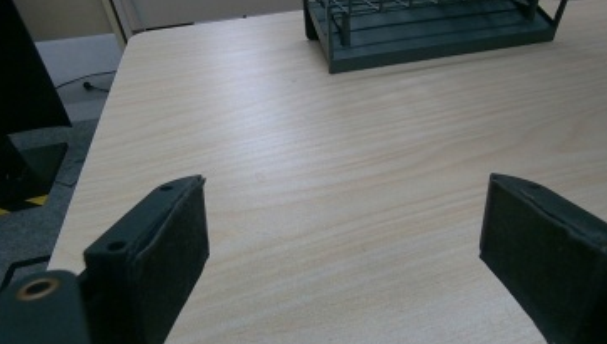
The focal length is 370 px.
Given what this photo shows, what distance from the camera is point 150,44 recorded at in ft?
1.362

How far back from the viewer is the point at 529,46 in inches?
13.57

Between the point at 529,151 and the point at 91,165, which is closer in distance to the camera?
the point at 529,151

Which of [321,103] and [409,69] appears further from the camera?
[409,69]

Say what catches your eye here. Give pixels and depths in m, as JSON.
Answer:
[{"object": "rack", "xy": [431, 24], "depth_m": 0.339}]

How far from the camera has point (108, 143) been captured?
26.1cm

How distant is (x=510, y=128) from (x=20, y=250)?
1.283 metres

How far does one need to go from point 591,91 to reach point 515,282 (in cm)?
27.1

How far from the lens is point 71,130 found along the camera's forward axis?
1.565 metres

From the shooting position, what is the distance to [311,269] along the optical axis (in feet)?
0.544

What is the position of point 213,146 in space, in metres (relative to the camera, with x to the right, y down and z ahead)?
(-0.060, -0.017, 0.248)

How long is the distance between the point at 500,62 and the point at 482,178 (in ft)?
0.568

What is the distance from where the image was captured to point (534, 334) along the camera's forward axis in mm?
135

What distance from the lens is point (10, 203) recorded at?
47.50 inches

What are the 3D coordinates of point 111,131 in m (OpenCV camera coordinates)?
(-0.142, -0.030, 0.273)

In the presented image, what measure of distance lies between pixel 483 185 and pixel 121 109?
27.4 centimetres

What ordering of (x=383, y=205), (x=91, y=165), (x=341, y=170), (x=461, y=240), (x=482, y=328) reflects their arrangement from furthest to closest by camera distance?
(x=91, y=165), (x=341, y=170), (x=383, y=205), (x=461, y=240), (x=482, y=328)

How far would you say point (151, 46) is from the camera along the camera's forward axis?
0.412 meters
